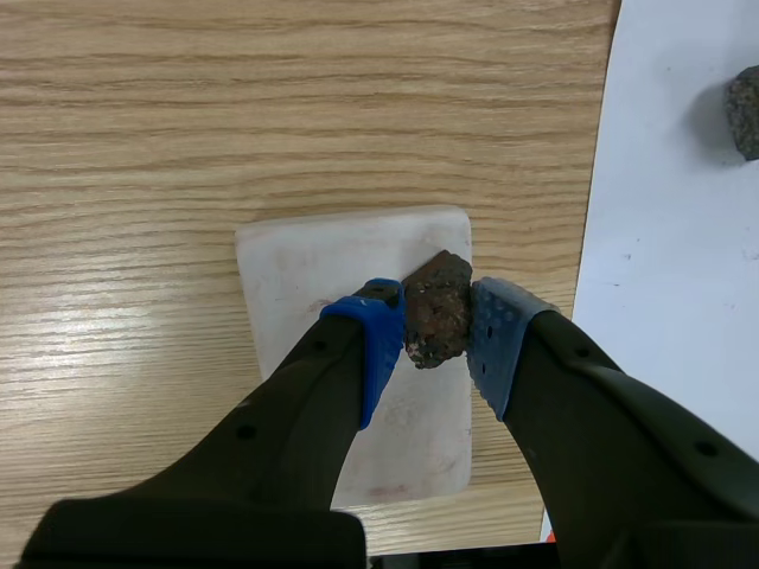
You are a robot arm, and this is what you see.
The physical width of the rock seen at (439, 302) comes out to 1.9 centimetres.
The rock seen at (439, 302) lies at roughly 13.7 centimetres from the camera.
